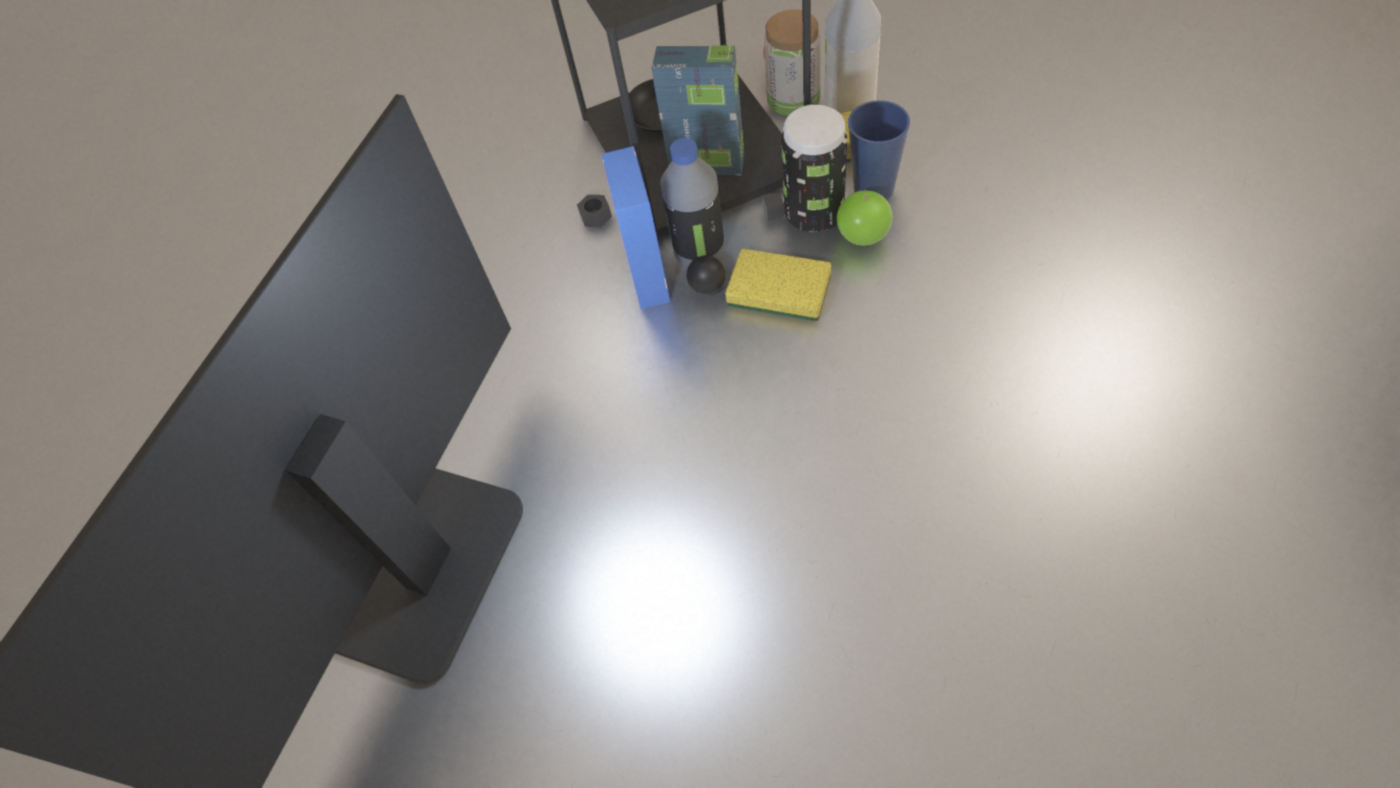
Measure how far the jar near (790, 61) and the spot at pixel (1308, 254) are from each other. A rough figure will do. Tell me briefly. Straight line: 26 in.
Find the difference in distance from the camera, the jar near (790, 61) versus the monitor near (282, 503). A rough figure will do. Tell me briefly. My estimate is 18 in.
Who's farther from the camera here, the bottle near (692, 204) or the spot at pixel (249, 48)? Tell me briefly. The spot at pixel (249, 48), I'd say.
is the spot at pixel (122, 625) more distant from the lens than the spot at pixel (808, 273) nope
In this picture, how far from the camera is the sponge near (779, 284)? A rough figure will do. Tell me briefly. 45 in, roughly.
Please tell me the depth of the spot at pixel (1308, 254) as seen from the camera. A rough figure will do. Tell me briefly. Somewhere near 44 in.
